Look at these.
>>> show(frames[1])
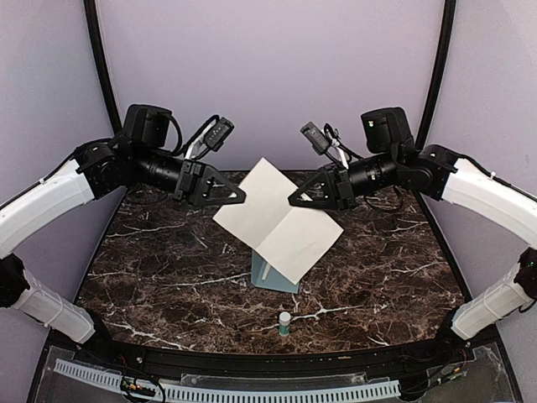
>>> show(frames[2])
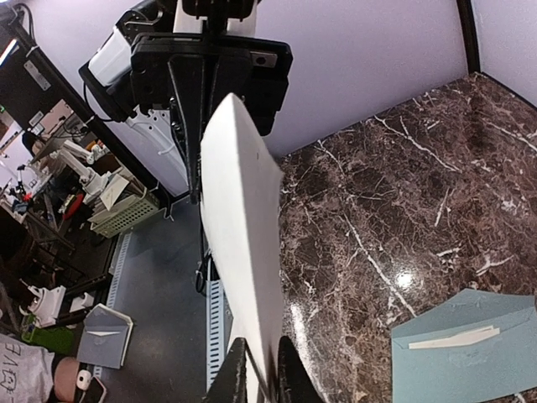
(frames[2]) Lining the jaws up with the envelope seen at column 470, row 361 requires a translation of 27 cm right and 21 cm down.
